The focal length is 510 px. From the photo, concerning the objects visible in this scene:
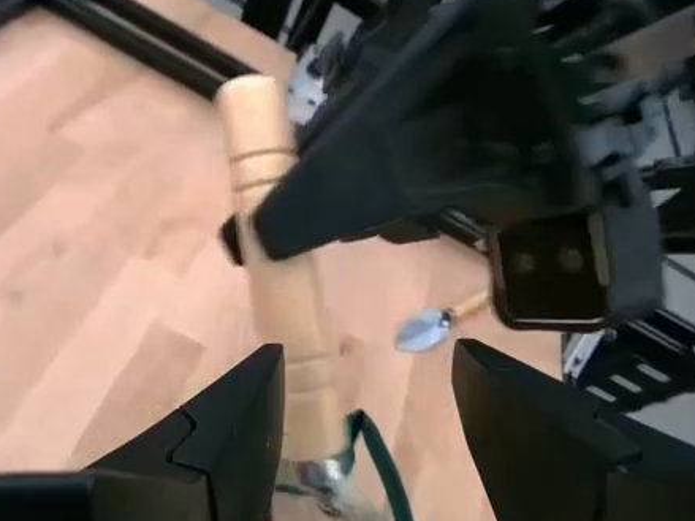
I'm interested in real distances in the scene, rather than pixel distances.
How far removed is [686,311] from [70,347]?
3038mm

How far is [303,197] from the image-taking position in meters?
0.118

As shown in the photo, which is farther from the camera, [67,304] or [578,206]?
[67,304]

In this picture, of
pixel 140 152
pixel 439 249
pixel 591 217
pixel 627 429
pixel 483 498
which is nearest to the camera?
pixel 627 429

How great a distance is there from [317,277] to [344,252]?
0.435 m

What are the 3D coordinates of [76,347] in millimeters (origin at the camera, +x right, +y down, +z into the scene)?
(-208, 67, 378)

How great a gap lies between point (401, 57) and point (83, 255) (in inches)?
15.07

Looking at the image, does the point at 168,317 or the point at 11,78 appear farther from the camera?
the point at 11,78

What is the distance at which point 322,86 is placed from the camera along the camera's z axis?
662 mm

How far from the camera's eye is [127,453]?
0.199ft

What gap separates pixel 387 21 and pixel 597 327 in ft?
1.410

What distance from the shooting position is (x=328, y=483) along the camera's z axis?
11.8 cm

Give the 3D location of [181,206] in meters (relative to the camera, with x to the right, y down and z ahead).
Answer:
(-0.164, -0.053, 0.495)

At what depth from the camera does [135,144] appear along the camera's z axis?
512 millimetres

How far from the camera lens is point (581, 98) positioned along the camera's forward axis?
126 millimetres

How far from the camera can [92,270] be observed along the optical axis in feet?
1.374

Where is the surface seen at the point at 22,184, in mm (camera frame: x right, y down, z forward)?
(-286, -67, 433)

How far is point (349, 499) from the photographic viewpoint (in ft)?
0.392

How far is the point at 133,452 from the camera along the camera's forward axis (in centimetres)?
6.1

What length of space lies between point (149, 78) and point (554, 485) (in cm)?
61.4

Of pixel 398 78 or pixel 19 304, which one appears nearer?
pixel 398 78

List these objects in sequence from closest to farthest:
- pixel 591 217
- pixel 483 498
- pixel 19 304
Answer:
pixel 591 217
pixel 19 304
pixel 483 498

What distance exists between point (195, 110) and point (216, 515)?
1.899 feet
